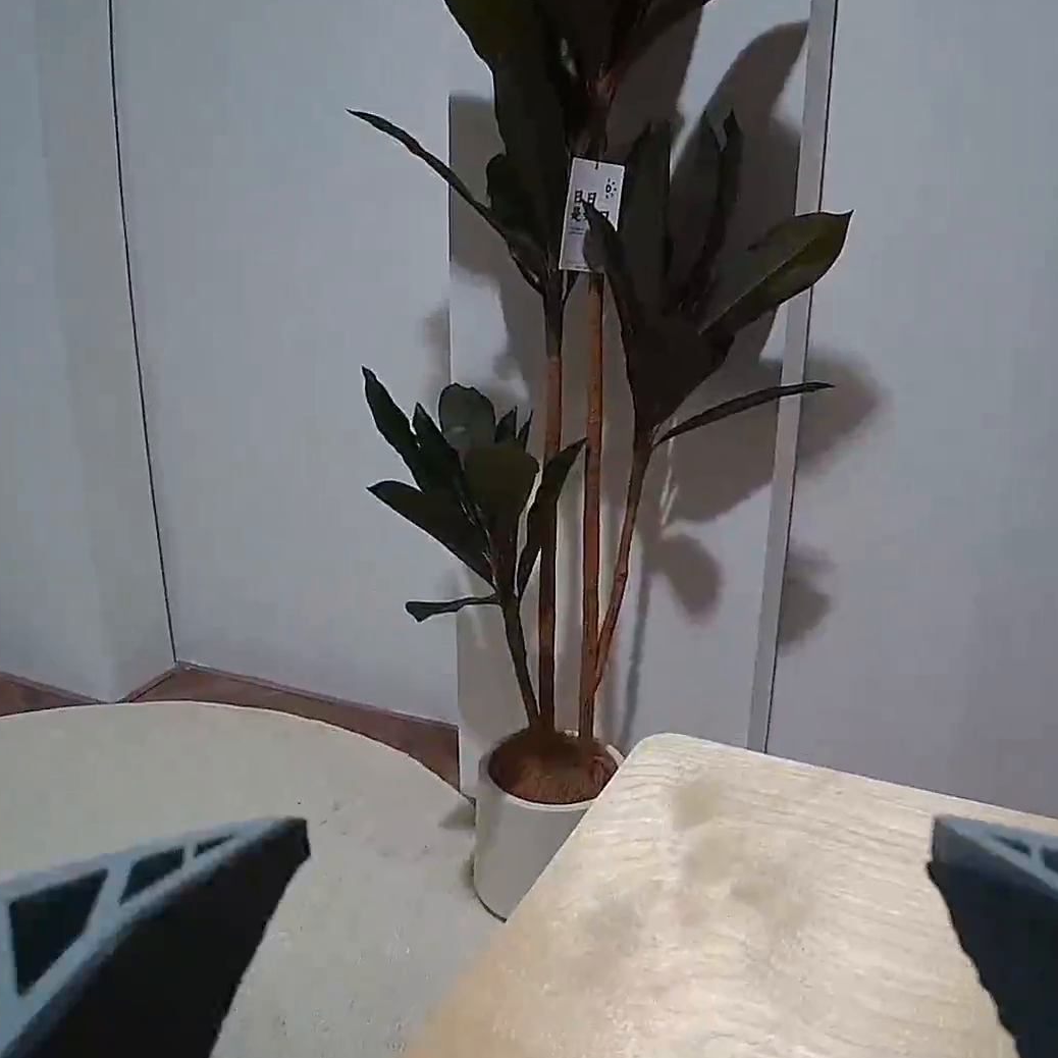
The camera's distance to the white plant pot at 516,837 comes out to 54.3in.
